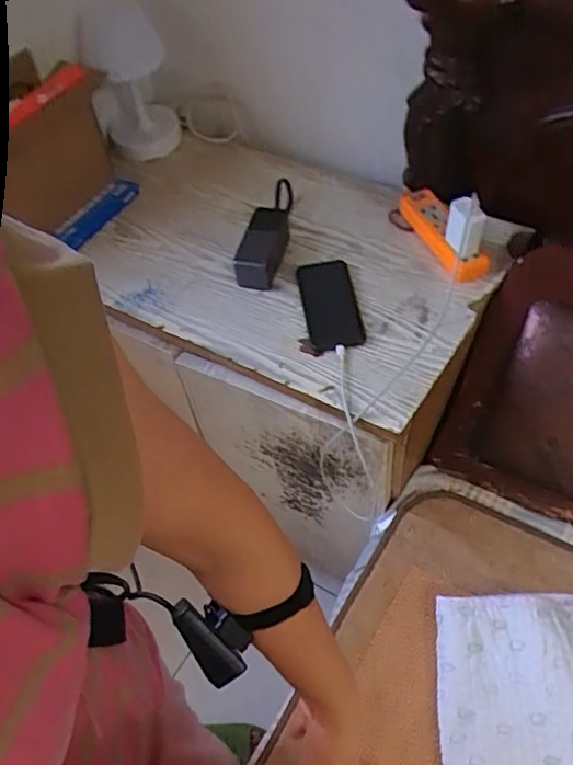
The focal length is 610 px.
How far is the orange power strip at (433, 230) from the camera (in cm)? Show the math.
Edges: (404, 191), (481, 279)
Actual span ≈ 18.1 cm
Span in pixels = sqrt((481 - 404)^2 + (279 - 191)^2) = 117 px
Distance from the camera = focal length * actual span / span in pixels = 610 * 18.1 / 117 = 94.4 cm
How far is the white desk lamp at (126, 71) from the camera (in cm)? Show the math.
Edges: (108, 2), (157, 159)
Actual span ≈ 28.3 cm
Span in pixels = sqrt((157 - 108)^2 + (159 - 2)^2) = 164 px
Distance from the camera = focal length * actual span / span in pixels = 610 * 28.3 / 164 = 105.3 cm
